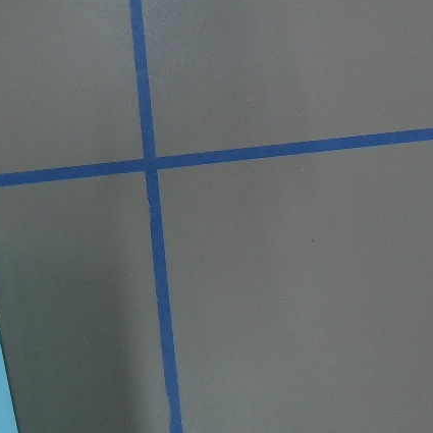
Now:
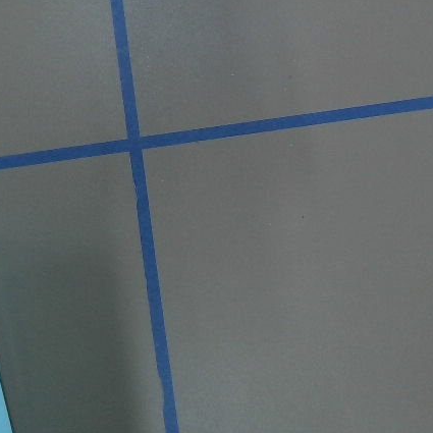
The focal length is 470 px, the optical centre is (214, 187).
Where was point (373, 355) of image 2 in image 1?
[378, 379]
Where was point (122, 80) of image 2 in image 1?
[140, 102]
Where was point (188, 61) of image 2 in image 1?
[205, 85]
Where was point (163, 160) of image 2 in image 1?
[177, 180]
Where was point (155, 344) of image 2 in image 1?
[163, 362]
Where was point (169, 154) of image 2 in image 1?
[184, 175]
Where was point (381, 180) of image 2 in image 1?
[390, 207]
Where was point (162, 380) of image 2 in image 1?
[169, 398]
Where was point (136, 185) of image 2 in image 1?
[150, 205]
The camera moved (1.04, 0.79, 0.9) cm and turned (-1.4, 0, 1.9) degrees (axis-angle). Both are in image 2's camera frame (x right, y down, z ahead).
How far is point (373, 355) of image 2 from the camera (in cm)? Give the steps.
In image 1: (378, 379)
Lens distortion: small
Without the rotation = (378, 379) rotated by (1.4, 0, -1.9) degrees = (382, 360)
Disparity in x = 382 - 373 = 9 px, too small to triangulate
Estimated depth: about 37.5 cm
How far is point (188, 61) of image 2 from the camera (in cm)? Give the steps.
In image 1: (205, 85)
Lens distortion: small
Without the rotation = (205, 85) rotated by (1.4, 0, -1.9) degrees = (201, 73)
Disparity in x = 201 - 188 = 13 px
Pixels from centre = 201 - 214 = -13 px
Depth = (focal length * move right - pixels from centre * move ahead) / disparity = (470 * 1.04 - (-13) * 0.9) / 13 = (488.8 - (-11.7)) / 13 = 500.5 / 13 = 38.5 cm
